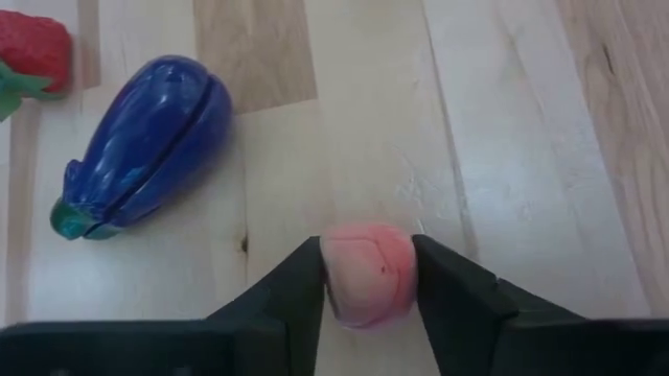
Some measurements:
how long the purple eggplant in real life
approximately 0.069 meters
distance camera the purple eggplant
approximately 0.097 meters
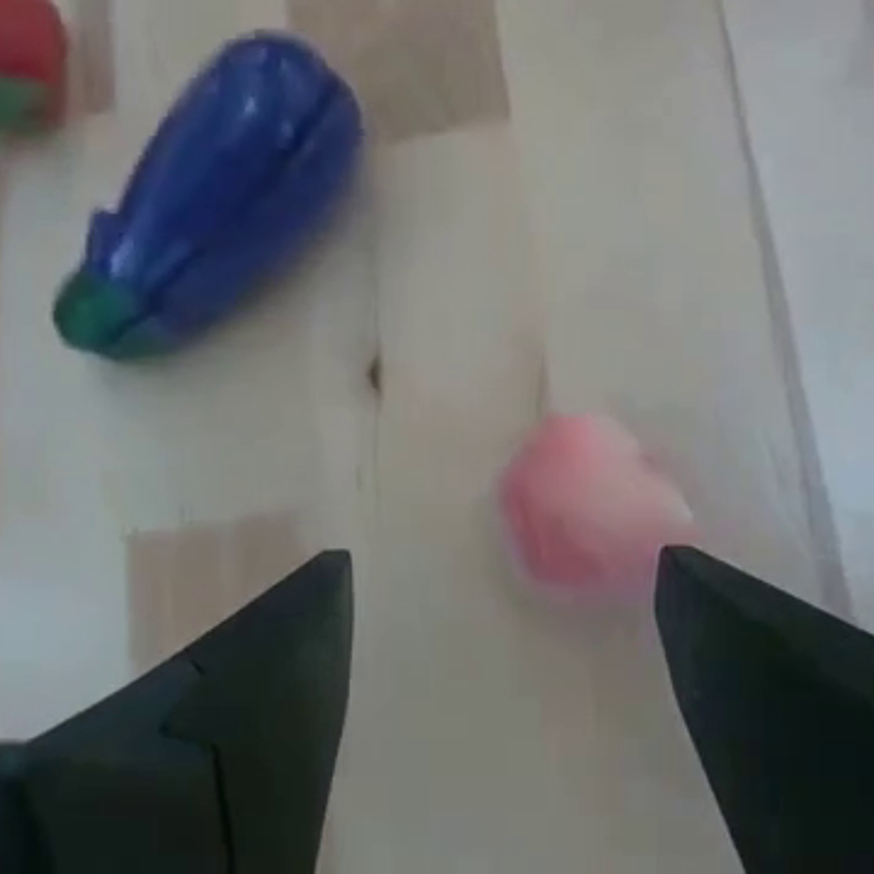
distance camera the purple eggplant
approximately 0.142 meters
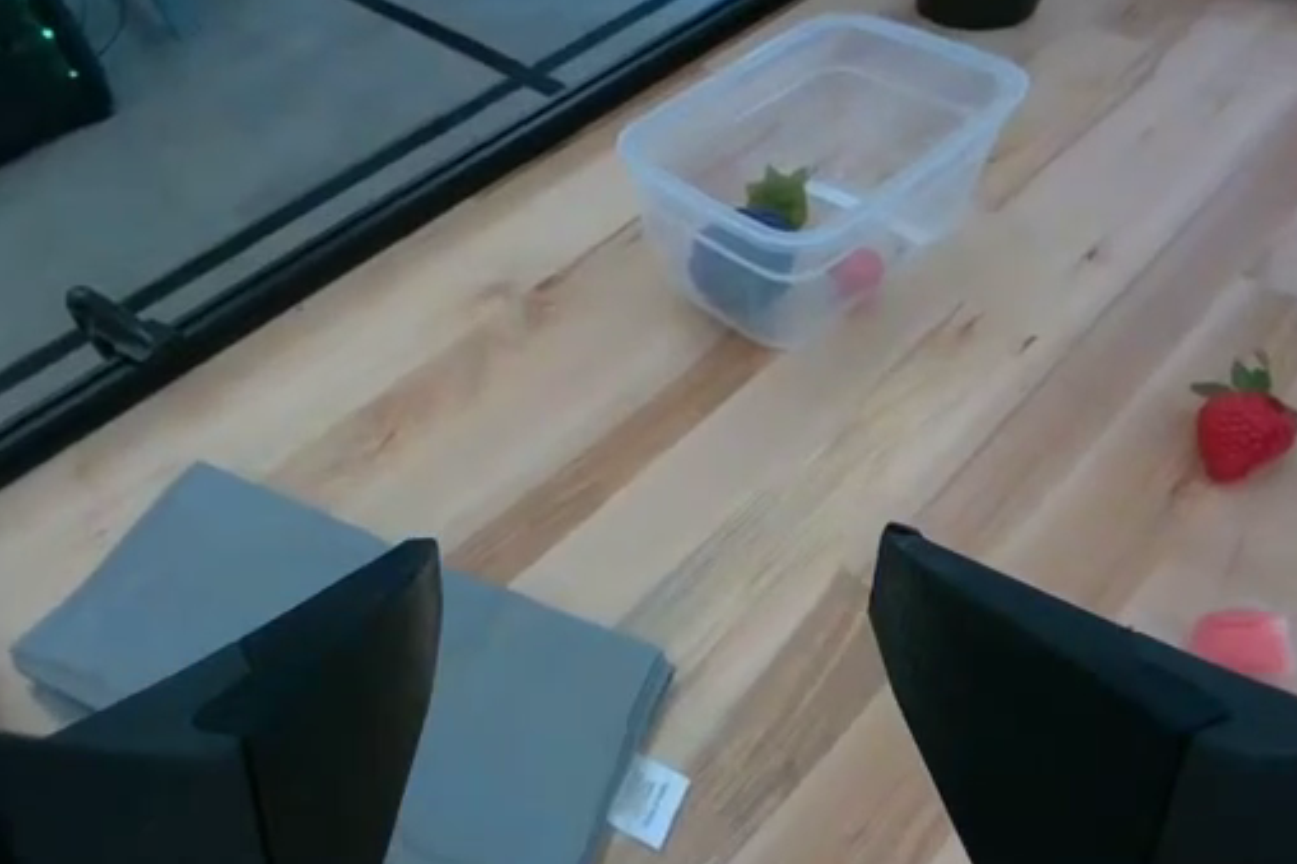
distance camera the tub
approximately 0.420 meters
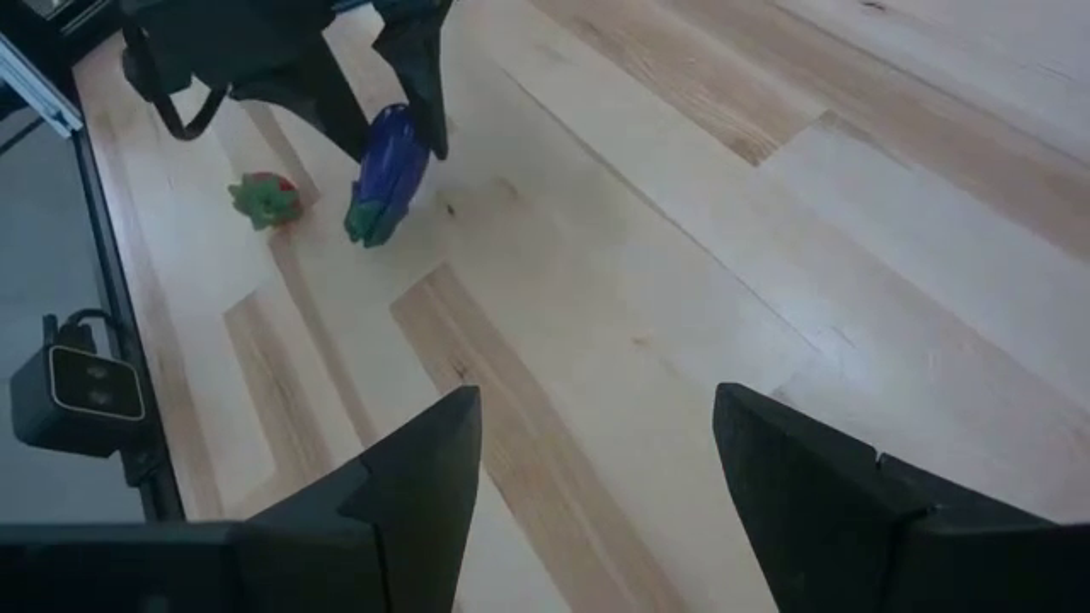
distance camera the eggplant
approximately 0.281 meters
